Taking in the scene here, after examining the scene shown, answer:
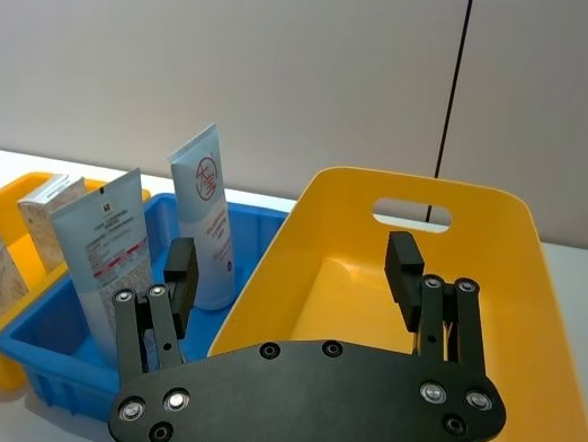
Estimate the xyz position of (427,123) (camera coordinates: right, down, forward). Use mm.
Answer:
(153, -112, 510)

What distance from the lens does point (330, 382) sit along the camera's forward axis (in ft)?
0.373

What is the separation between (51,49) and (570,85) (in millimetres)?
648

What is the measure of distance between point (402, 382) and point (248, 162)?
0.528 meters

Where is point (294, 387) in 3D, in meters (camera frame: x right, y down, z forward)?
(0.000, 0.042, 0.113)

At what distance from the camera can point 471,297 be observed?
0.510 feet

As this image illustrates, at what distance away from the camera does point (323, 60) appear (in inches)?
19.73

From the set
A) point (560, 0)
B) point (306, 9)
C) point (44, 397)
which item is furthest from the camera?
point (306, 9)

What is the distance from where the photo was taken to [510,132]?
491mm

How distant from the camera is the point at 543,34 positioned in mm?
426

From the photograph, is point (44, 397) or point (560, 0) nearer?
point (44, 397)

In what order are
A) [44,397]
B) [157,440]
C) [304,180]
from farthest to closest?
[304,180] → [44,397] → [157,440]

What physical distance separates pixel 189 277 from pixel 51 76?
0.605m

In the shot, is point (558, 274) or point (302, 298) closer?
point (302, 298)

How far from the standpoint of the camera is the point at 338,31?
47.6 centimetres

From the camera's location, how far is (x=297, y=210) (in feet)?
1.287

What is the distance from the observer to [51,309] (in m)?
0.356

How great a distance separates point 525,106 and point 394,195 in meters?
0.183

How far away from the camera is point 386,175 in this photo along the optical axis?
16.43 inches

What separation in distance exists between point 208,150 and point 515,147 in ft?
1.135

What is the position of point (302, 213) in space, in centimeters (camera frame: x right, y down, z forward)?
(0.7, -0.7, 41.1)

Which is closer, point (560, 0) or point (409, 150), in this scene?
point (560, 0)

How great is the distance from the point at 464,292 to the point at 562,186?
0.435 m
